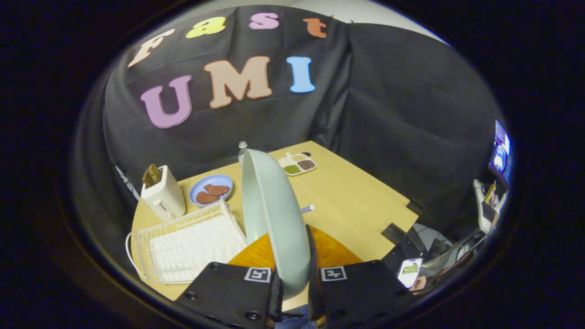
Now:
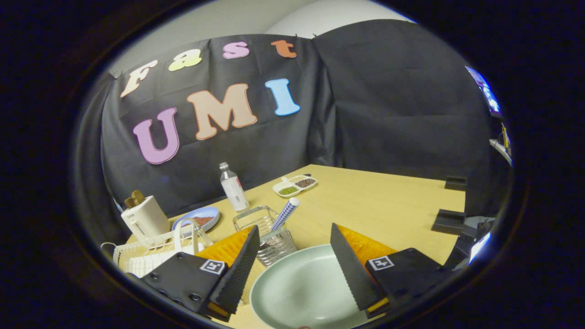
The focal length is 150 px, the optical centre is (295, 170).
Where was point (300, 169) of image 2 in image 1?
[301, 145]
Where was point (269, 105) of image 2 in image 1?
[286, 81]
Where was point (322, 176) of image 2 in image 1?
[320, 160]
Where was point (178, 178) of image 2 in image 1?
[186, 144]
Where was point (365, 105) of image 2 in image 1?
[377, 101]
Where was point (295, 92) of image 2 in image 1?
[314, 72]
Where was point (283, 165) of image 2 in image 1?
[287, 138]
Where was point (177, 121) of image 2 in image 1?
[191, 88]
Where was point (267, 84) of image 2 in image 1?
[288, 59]
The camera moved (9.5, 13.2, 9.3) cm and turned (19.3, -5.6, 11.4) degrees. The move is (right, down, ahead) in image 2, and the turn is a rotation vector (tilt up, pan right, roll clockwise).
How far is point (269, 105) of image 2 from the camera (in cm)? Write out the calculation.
In image 1: (286, 81)
Lens distortion: too large to triangulate
Depth by eye ≈ 83.2 cm
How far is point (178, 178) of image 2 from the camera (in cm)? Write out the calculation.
In image 1: (186, 144)
Lens distortion: too large to triangulate
Depth by eye ≈ 63.2 cm
